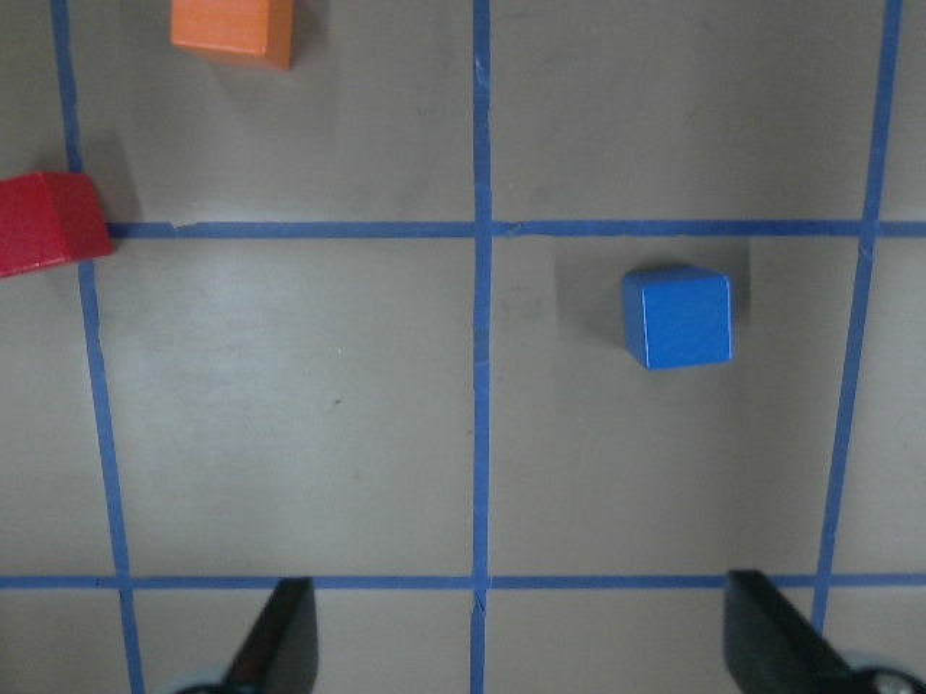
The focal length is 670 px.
Report the red block at (52, 224)'s offset above or below the gripper's aim line in the tool frame.
a: 0.10 meters up
b: 0.10 meters down
-> a: 0.10 meters up
How far would my fingertips travel in a straight line to get to the blue block at (676, 307)?
a: 0.12 meters
b: 0.05 meters
c: 0.02 meters
d: 0.25 meters
-> d: 0.25 meters
Along the approach direction, how far is the red block at (52, 224) past the fingertips?
a: 0.79 meters
b: 0.21 meters
c: 0.41 meters
-> b: 0.21 meters
